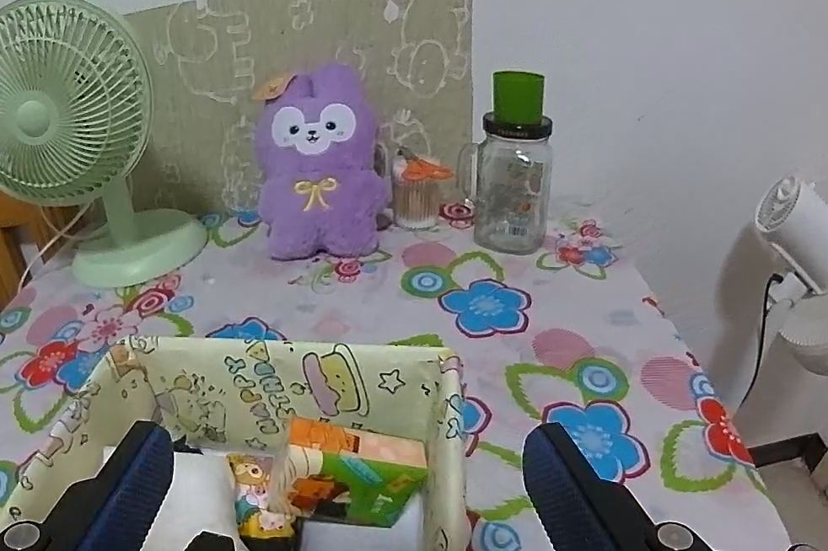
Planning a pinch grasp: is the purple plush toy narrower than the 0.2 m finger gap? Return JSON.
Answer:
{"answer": true}
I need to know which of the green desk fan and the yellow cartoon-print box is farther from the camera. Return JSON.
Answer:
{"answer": "green desk fan"}
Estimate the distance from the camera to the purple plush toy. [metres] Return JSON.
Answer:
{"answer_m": 0.538}
